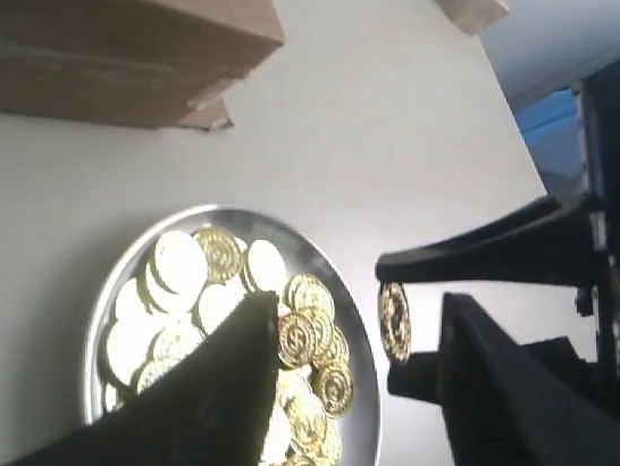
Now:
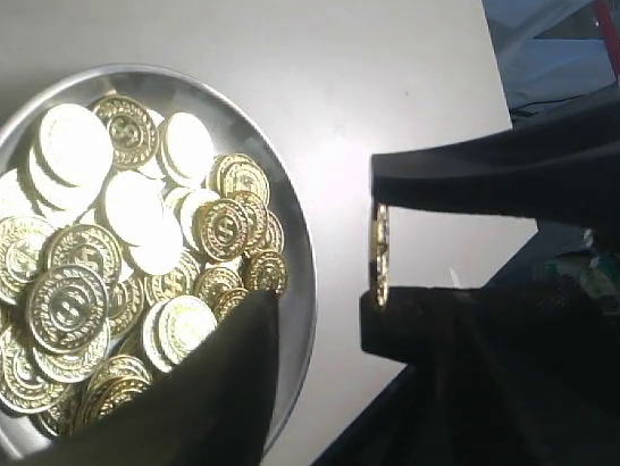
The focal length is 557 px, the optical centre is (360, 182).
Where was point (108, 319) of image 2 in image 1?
hidden
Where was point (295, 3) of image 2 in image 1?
[352, 157]
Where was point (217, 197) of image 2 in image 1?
[289, 310]
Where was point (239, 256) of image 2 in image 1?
[307, 364]
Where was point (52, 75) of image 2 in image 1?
[165, 213]
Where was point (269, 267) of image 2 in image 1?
[336, 377]
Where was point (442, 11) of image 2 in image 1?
[488, 160]
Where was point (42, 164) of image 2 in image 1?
[155, 275]
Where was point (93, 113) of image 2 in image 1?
[194, 239]
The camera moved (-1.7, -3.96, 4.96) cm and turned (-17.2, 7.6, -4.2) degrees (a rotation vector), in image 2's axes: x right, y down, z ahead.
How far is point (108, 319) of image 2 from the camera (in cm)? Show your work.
In image 1: hidden, so can't triangulate
Depth ≈ 24.2 cm
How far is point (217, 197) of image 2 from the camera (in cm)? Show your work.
In image 1: (289, 310)
Lens distortion: small
Without the rotation = (289, 310) rotated by (17.2, -7.6, 4.2) degrees = (211, 133)
Parallax in y = 133 - 197 = -64 px
Pixels from centre = 133 - 182 = -49 px
Depth = (focal length * move down - pixels from centre * move ahead) / parallax = (557 * (-3.96) - (-49) * 4.96) / (-64) = (-2205.72 - (-243.04)) / (-64) = -1962.68 / (-64) = 30.7 cm
